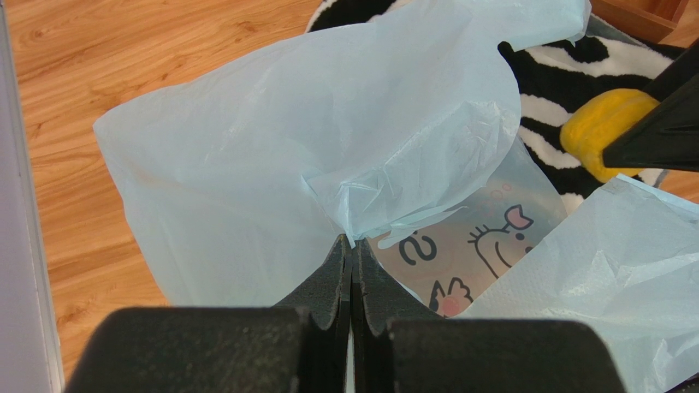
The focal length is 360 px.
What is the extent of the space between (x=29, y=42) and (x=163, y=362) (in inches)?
23.53

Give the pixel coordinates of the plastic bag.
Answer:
(327, 139)

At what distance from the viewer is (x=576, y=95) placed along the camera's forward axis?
13.76 inches

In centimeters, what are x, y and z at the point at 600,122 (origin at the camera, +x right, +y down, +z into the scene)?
(16.8, -5.3, 23.9)

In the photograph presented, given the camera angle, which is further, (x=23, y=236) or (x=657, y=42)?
(x=23, y=236)

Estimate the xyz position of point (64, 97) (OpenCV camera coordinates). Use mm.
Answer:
(-347, -122, 418)

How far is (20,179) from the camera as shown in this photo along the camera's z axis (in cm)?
45.1

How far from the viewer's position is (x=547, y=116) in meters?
0.339

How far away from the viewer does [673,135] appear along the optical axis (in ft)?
0.671

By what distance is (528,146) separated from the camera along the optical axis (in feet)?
1.078

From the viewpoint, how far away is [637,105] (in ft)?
0.762

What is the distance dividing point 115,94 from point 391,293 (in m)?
0.461

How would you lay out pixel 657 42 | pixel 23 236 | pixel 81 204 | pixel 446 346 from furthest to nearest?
pixel 23 236 > pixel 81 204 > pixel 657 42 > pixel 446 346

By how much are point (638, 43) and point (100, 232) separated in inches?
23.24

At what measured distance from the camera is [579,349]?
3.2 centimetres

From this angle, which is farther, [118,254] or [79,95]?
[79,95]

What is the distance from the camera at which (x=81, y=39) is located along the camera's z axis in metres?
0.431

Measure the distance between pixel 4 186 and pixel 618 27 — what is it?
28.46 inches
